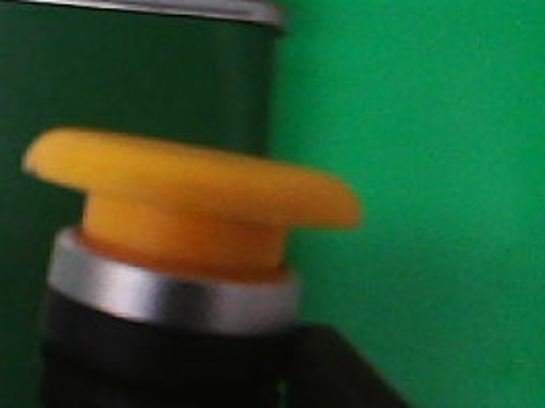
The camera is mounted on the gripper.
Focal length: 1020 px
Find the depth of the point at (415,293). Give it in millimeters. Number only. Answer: 313
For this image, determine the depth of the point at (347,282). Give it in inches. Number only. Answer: 12.0
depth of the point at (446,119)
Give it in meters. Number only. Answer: 0.320
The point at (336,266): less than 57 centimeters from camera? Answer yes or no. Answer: yes
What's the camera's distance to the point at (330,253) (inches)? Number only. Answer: 12.0
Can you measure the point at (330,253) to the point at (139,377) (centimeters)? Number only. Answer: 20.3
